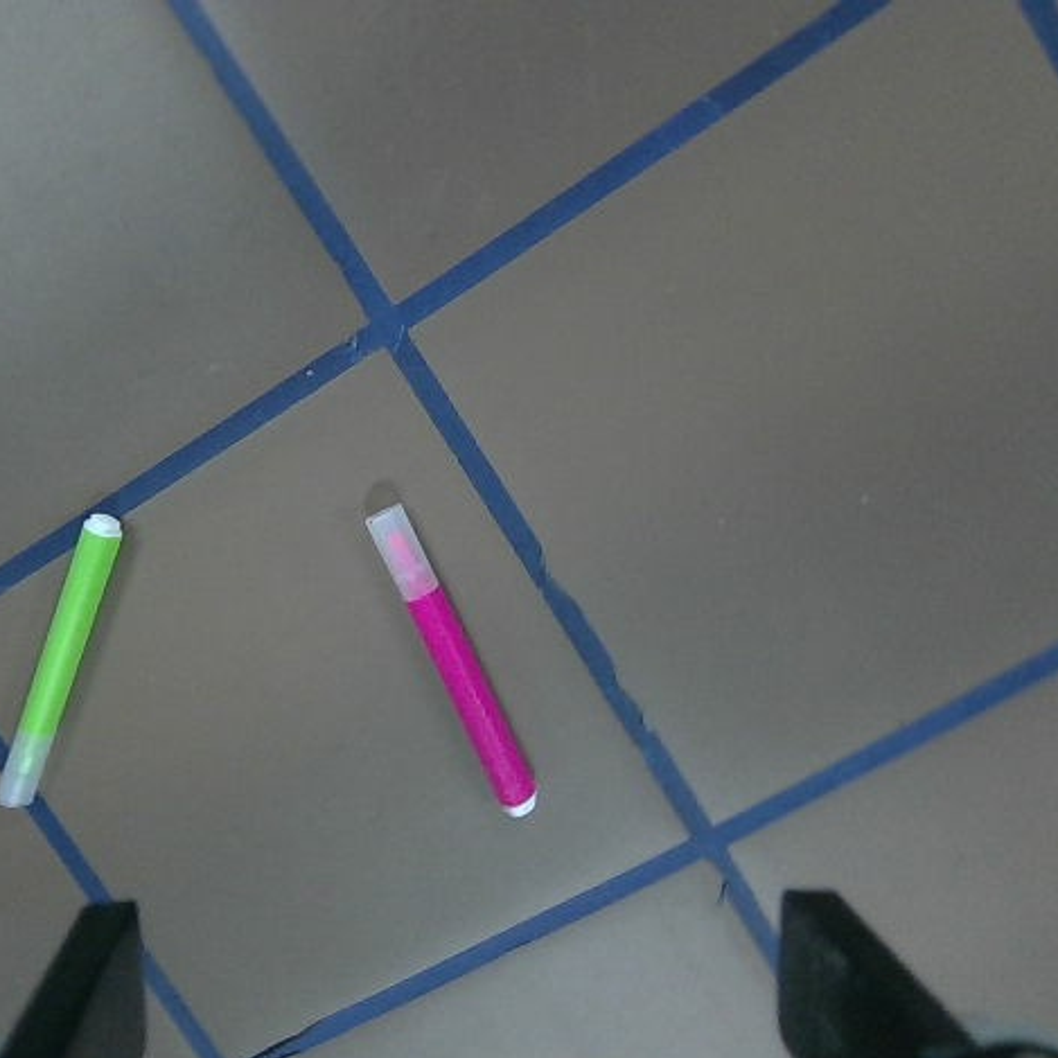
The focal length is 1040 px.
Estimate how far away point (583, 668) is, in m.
0.41
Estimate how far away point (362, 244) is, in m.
0.39
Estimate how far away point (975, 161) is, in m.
0.36
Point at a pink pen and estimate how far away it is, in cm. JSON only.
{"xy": [510, 777], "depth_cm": 41.4}
